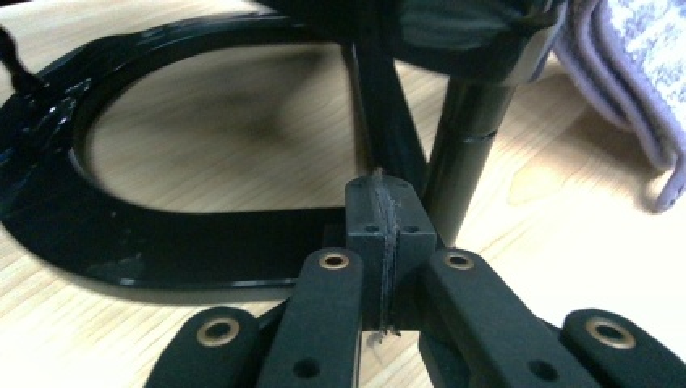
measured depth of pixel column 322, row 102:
9.4 in
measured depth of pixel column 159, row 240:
5.6 in
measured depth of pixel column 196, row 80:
10.1 in
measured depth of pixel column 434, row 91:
9.8 in
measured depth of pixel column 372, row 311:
3.3 in
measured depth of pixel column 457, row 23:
2.5 in
